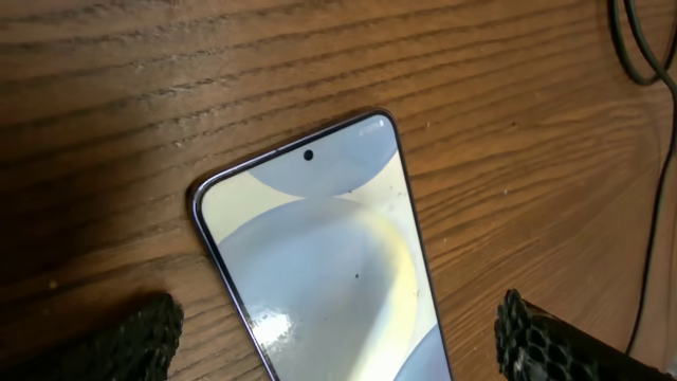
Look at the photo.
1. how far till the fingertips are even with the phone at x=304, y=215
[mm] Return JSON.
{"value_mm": 30}
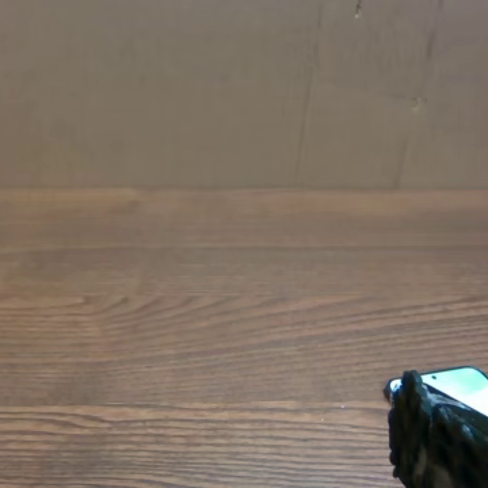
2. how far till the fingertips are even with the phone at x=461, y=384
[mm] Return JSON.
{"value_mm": 163}
